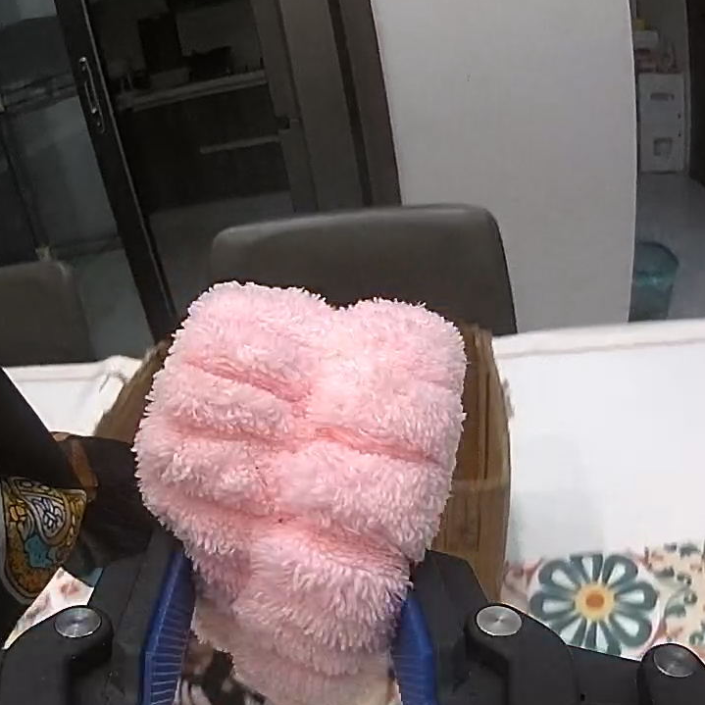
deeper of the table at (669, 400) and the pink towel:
the table
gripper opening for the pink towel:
2.0 in
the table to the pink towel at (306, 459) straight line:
20.7 in
